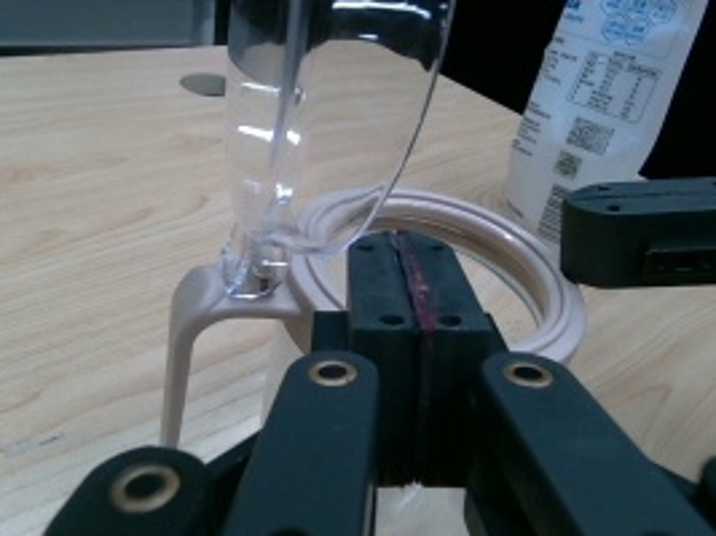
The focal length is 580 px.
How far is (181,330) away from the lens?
13.4 cm

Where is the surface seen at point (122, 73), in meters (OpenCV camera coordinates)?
(-0.183, -0.151, 0.440)

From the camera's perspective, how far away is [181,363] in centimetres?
13.6

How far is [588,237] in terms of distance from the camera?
0.481ft

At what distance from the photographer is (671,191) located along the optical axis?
0.492 ft

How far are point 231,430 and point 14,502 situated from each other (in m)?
0.070

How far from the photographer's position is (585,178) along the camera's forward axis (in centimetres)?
31.0

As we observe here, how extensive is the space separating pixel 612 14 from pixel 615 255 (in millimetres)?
203

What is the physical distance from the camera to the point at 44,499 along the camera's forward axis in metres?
0.176

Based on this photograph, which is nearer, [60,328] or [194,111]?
[60,328]

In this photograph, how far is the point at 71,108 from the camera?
379mm

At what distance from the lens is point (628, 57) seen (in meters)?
0.287

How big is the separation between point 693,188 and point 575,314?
4.5 centimetres

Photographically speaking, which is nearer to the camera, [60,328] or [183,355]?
[183,355]

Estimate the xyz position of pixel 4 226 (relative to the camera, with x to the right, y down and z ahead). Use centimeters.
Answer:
(-17.0, -2.0, 27.2)

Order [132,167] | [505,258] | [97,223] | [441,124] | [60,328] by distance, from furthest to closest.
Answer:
[441,124] > [132,167] > [97,223] > [60,328] > [505,258]

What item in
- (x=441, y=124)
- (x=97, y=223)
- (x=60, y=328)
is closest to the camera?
(x=60, y=328)

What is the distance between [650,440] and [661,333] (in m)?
0.081

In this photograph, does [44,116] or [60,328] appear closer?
[60,328]

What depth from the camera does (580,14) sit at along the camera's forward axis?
0.306m

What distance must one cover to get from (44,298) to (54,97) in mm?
210

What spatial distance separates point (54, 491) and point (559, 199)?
0.270 m

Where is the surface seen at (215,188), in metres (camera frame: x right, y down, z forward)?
(-0.083, -0.046, 0.335)
